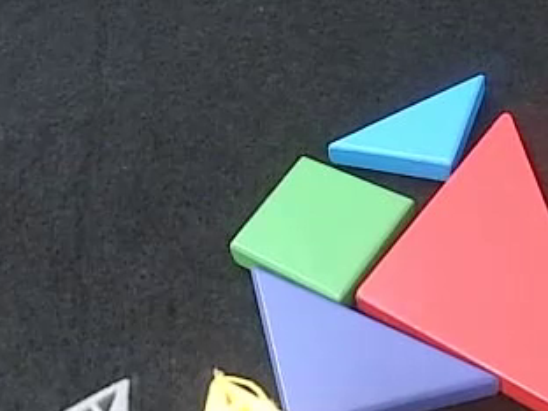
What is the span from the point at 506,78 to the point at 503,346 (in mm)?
91

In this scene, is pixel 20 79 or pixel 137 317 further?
pixel 20 79

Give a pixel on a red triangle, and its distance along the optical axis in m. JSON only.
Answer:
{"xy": [504, 283], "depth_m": 0.195}

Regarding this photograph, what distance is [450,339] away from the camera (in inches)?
7.39

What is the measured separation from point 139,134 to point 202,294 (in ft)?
0.218

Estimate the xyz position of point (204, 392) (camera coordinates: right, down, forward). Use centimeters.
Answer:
(-1.7, 4.7, 19.9)

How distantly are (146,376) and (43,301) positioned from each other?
4.3cm

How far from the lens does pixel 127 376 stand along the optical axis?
0.675ft

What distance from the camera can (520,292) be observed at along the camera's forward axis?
7.59 inches

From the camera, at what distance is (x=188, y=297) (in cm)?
21.8

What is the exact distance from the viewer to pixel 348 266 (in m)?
0.202

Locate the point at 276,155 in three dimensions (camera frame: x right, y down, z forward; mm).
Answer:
(1, -15, 243)

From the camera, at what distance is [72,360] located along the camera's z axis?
0.212 meters

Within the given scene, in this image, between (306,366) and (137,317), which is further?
(137,317)

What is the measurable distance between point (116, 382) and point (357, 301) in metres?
0.066

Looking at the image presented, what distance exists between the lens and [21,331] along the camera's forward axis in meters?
0.220

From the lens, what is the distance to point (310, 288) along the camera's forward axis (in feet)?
0.656

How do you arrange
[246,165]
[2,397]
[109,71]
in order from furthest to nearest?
1. [109,71]
2. [246,165]
3. [2,397]
